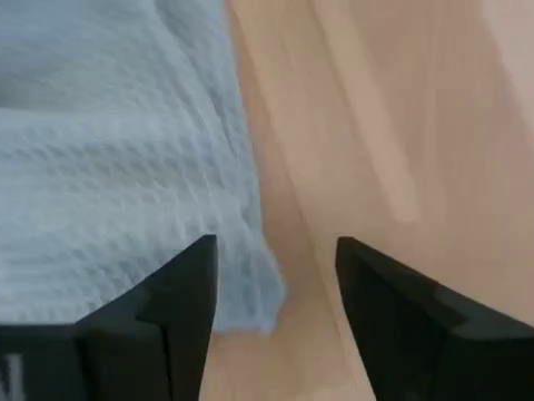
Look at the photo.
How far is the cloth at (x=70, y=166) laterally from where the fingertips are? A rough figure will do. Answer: 8 cm to the left
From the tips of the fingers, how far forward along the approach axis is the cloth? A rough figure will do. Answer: 4 cm
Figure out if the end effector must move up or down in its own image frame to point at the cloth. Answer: up
